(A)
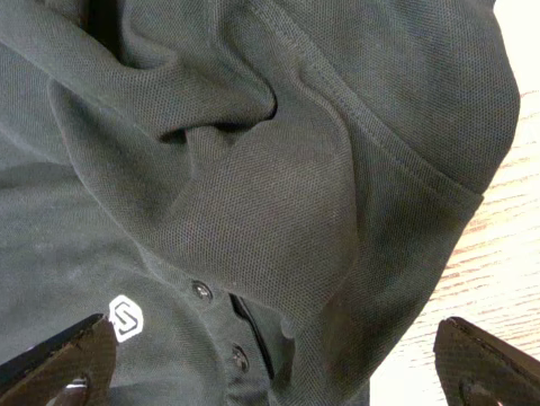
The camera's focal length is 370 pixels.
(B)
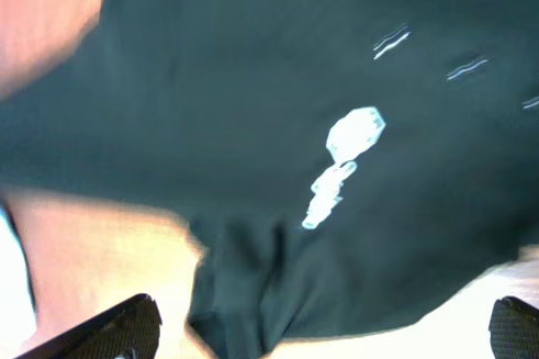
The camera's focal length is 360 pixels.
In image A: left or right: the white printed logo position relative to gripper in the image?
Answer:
left
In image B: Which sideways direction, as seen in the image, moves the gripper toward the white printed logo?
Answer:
right
